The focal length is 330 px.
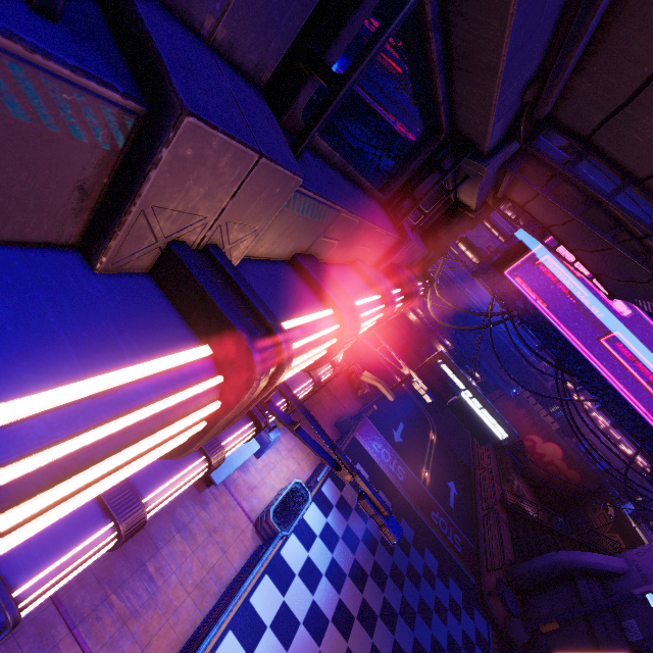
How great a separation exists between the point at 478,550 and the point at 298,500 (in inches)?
607

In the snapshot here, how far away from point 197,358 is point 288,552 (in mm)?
13035

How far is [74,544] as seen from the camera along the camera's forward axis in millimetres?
4312

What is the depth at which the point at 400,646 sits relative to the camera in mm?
12352

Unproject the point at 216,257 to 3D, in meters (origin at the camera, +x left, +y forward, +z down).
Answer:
(0.57, 1.69, -0.36)

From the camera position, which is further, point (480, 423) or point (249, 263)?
point (480, 423)

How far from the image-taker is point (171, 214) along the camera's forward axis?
4.51 ft

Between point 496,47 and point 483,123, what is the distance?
1.52 m

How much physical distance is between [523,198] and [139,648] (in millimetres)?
14031

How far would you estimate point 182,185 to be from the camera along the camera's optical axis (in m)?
1.29

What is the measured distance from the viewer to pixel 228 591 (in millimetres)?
9352

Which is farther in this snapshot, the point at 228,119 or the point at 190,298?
the point at 190,298

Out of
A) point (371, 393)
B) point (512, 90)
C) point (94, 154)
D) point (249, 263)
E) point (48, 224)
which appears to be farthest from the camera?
point (371, 393)

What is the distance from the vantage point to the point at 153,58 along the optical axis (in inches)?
42.1

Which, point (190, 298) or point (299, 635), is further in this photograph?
point (299, 635)

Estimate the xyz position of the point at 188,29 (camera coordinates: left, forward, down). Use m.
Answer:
(0.57, 1.36, -1.24)

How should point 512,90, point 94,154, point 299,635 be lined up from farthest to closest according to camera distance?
point 299,635 > point 512,90 > point 94,154

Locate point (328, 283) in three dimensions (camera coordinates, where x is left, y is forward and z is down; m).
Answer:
(-0.01, 3.05, -0.40)

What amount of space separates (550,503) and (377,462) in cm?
2824

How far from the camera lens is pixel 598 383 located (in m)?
14.3

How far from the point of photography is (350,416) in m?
18.5

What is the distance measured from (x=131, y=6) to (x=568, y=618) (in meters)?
26.9

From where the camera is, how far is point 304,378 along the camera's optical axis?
422 inches
